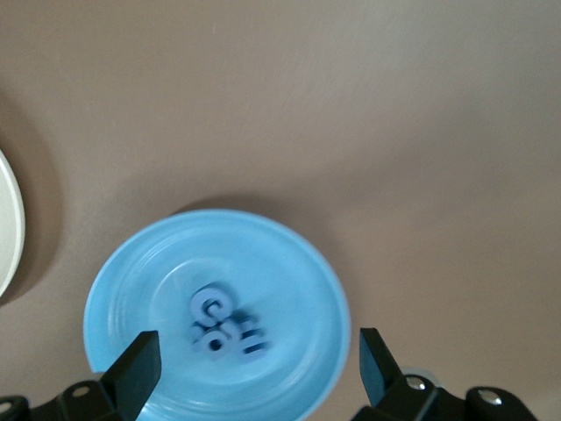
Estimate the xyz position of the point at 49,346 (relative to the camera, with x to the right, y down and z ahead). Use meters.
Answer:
(-0.191, 0.111, 0.275)

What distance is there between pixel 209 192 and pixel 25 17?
167 mm

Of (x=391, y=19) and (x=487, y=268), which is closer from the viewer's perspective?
(x=391, y=19)

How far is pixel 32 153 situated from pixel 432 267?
320 mm

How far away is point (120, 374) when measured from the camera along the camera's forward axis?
0.373 ft

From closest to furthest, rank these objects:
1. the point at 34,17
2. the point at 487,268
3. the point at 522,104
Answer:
the point at 34,17 < the point at 522,104 < the point at 487,268

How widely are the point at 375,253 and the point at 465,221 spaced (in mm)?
77

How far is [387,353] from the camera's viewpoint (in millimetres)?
124

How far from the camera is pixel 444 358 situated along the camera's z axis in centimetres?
29.8

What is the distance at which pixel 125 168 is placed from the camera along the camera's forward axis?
0.249 metres

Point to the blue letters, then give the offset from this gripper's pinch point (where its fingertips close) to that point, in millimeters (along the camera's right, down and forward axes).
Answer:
[223,324], offset (-35, 27, 97)

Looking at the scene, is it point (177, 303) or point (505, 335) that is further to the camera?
point (505, 335)

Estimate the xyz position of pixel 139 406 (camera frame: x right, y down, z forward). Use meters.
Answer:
(-0.054, 0.074, 0.127)

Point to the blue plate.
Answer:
[131,272]

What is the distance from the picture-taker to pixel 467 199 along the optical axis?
26.8 centimetres

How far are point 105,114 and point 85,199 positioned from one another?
6.5 cm

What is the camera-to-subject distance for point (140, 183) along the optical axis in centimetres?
25.2

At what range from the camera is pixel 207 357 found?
0.898 ft

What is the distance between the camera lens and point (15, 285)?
10.36 inches
